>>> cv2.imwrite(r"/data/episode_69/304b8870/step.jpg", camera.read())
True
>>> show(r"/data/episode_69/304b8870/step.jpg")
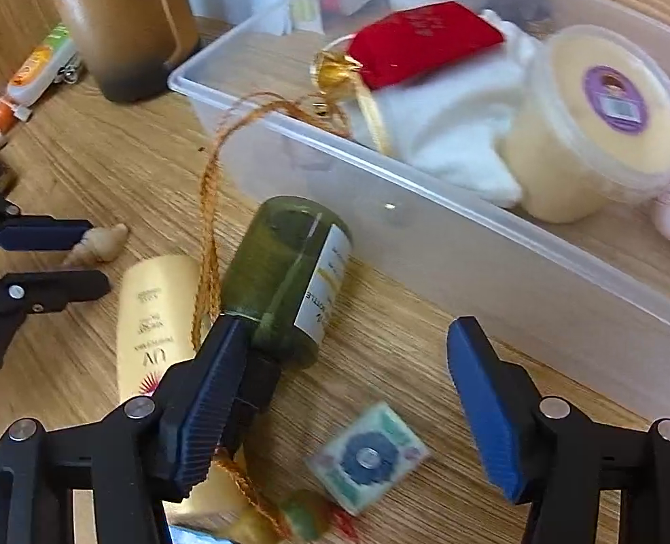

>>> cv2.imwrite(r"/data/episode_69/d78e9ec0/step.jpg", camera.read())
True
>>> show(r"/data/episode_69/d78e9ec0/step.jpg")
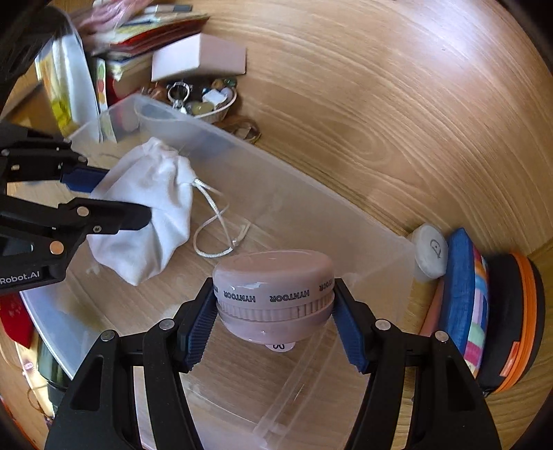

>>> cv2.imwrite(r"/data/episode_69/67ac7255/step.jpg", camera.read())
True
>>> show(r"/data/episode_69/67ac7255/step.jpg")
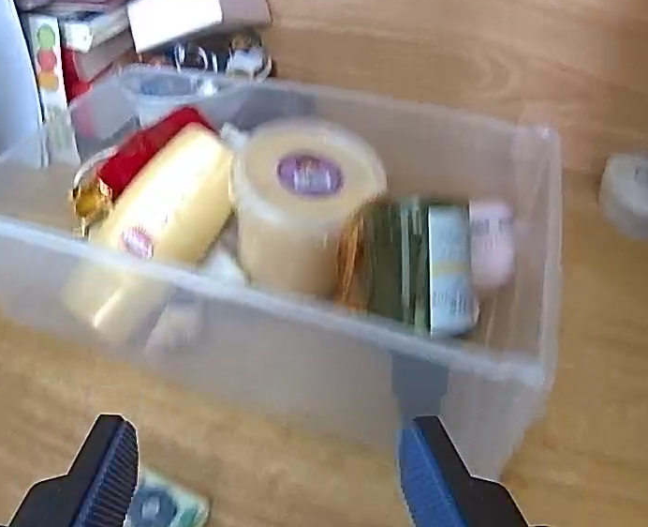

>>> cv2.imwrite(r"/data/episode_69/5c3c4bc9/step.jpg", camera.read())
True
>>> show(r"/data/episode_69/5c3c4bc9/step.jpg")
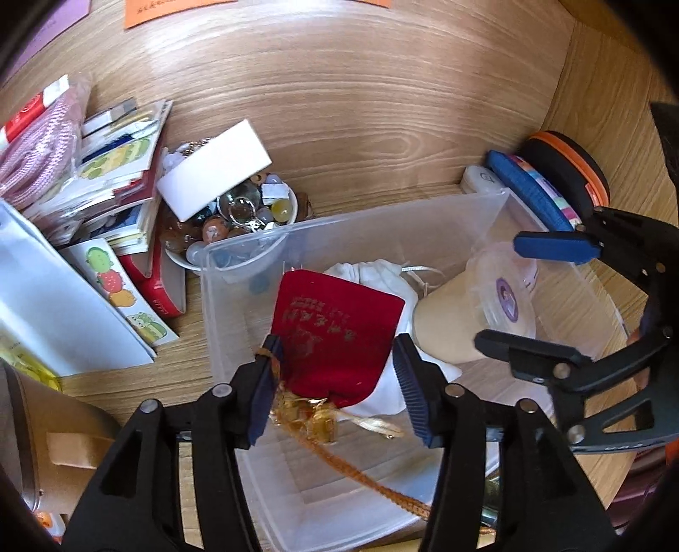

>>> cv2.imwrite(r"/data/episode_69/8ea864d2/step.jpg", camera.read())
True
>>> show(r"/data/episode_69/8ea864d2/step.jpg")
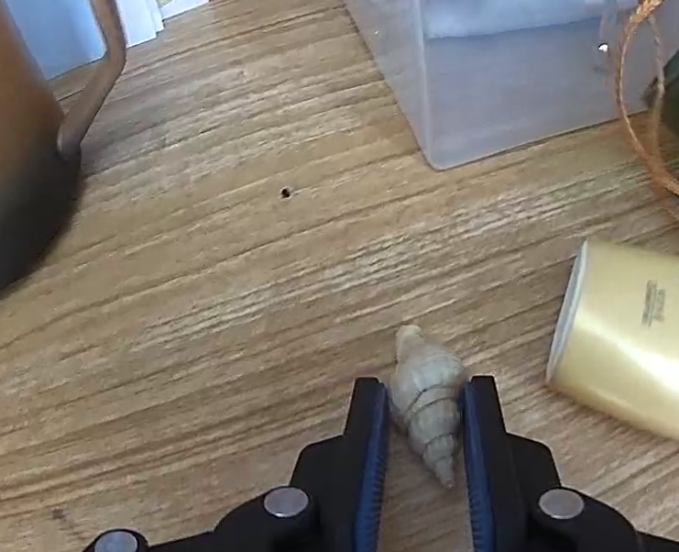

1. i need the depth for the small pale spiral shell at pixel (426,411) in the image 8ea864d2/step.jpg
Depth: 12 cm.
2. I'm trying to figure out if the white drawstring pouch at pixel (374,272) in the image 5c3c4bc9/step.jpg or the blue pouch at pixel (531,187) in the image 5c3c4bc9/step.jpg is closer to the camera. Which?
Looks like the white drawstring pouch.
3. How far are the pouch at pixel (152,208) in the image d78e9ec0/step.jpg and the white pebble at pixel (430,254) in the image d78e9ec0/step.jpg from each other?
Close to 26 cm.
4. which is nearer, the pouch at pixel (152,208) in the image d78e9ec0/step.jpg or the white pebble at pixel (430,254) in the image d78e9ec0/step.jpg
Looks like the pouch.
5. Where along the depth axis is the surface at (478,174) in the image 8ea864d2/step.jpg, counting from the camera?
It's 16 cm away.
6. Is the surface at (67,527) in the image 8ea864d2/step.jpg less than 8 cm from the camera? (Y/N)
N
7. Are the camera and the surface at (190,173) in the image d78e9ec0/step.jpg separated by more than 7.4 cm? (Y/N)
Y
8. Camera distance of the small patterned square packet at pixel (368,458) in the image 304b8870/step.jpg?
It's about 13 cm away.
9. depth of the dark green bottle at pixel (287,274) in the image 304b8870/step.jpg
Somewhere near 13 cm.
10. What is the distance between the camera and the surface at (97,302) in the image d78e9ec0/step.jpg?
Approximately 12 cm.
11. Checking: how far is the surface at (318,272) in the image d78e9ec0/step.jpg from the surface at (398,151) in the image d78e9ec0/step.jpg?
Roughly 17 cm.
